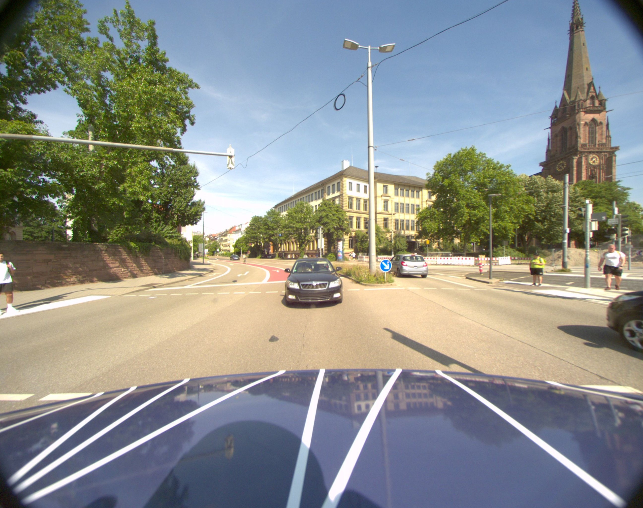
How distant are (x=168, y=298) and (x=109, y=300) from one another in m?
2.55

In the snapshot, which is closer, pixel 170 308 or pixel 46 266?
pixel 170 308

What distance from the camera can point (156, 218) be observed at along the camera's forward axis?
30260 millimetres

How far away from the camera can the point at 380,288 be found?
33.2 feet

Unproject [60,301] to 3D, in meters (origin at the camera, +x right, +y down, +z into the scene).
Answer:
(-10.71, 1.83, 9.22)

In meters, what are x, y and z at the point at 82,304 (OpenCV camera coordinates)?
(-9.39, 1.87, 8.84)

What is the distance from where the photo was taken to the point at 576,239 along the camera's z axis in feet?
190

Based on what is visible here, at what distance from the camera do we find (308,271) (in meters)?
9.06

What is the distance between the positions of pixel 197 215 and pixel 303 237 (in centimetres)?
2688

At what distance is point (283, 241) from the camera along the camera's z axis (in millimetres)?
67043

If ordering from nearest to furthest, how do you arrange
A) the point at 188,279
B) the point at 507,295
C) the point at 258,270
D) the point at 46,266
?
the point at 507,295, the point at 46,266, the point at 188,279, the point at 258,270

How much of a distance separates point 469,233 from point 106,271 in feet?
154

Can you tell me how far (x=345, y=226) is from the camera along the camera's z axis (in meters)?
44.2

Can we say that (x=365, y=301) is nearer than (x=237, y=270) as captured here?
Yes

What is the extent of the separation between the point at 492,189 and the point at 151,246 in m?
46.6

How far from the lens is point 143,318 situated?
6510mm

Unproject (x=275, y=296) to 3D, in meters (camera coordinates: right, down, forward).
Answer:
(-1.94, 1.63, 9.33)

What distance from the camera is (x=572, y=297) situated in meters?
8.33

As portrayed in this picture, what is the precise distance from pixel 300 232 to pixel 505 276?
165 feet

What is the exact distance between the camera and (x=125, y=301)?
9.28 meters

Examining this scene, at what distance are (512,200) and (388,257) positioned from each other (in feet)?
71.3

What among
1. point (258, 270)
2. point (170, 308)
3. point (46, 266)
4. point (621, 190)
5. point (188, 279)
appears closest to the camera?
point (170, 308)

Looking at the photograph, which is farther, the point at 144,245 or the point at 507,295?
the point at 144,245
